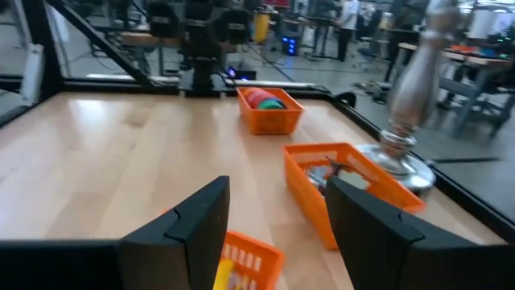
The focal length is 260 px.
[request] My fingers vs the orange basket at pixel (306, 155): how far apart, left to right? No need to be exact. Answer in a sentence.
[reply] My estimate is 0.06 m right.
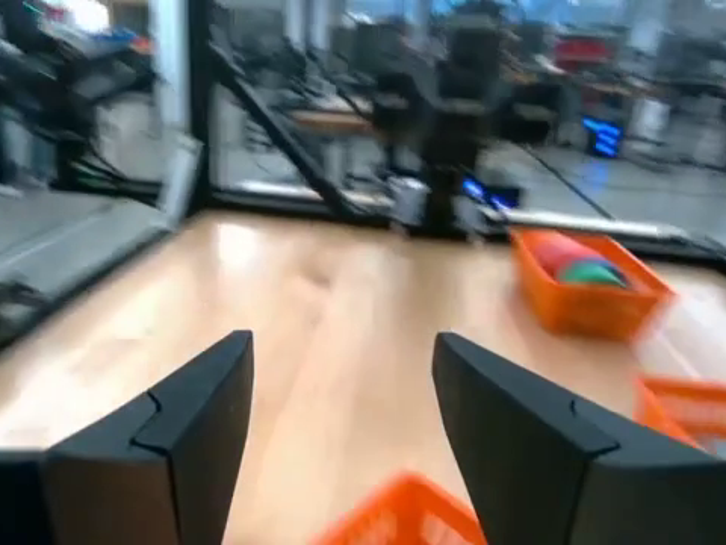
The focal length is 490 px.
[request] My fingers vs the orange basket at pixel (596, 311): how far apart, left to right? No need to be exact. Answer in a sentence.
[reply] My estimate is 0.25 m right.
